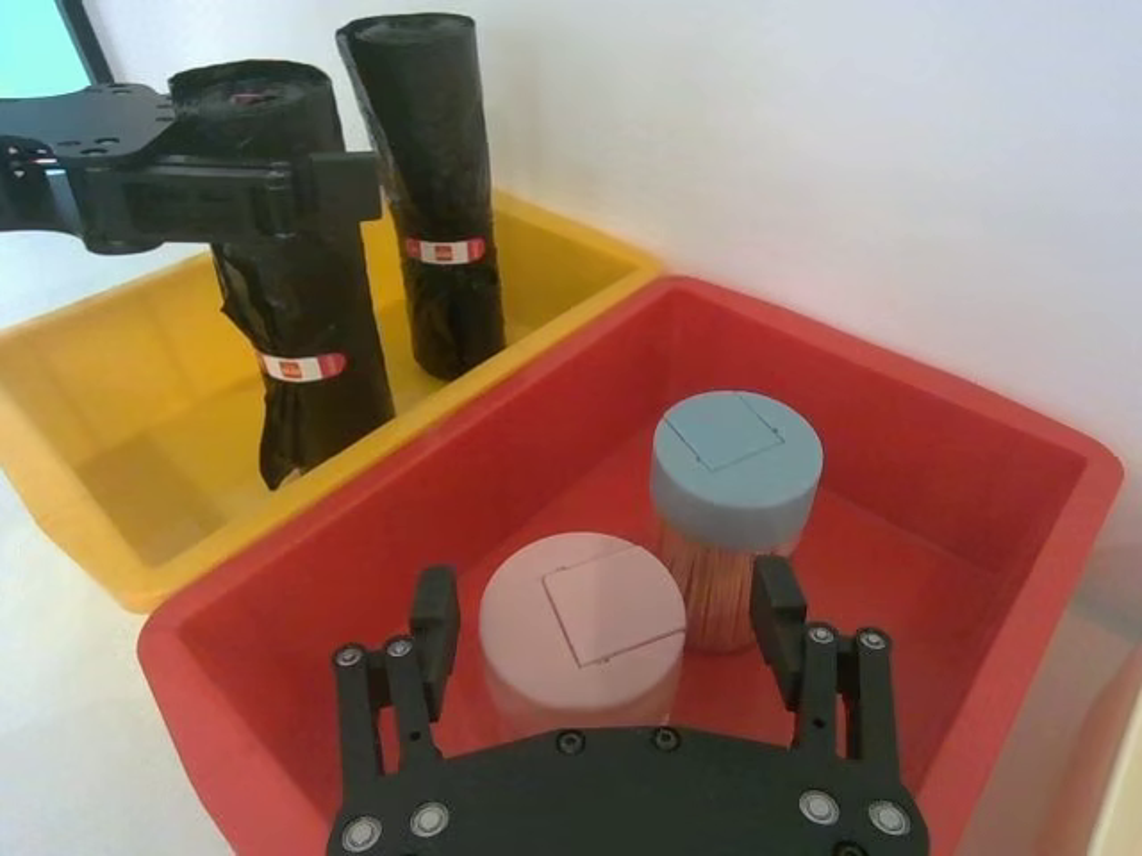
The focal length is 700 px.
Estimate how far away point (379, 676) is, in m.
0.145
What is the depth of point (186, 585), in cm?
19.0
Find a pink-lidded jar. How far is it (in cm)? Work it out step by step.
Location: (580, 625)
Edge pixels: (479, 627), (684, 627)
Span in pixels = 684 - 479 = 205 px
Real span ≈ 4.8 cm
Depth = focal length · real span / span in pixels = 700 · 4.8 / 205 = 16.4 cm
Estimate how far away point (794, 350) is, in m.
0.280
